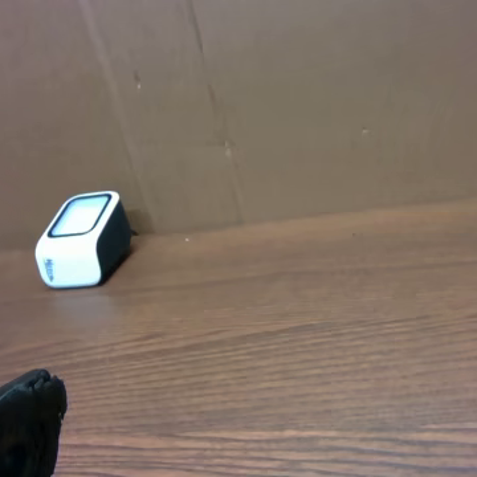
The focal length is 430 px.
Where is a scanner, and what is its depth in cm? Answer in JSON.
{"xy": [81, 239], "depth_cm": 54.1}
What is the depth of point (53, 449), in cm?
9.1
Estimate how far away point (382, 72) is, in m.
0.543
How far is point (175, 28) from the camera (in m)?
0.550
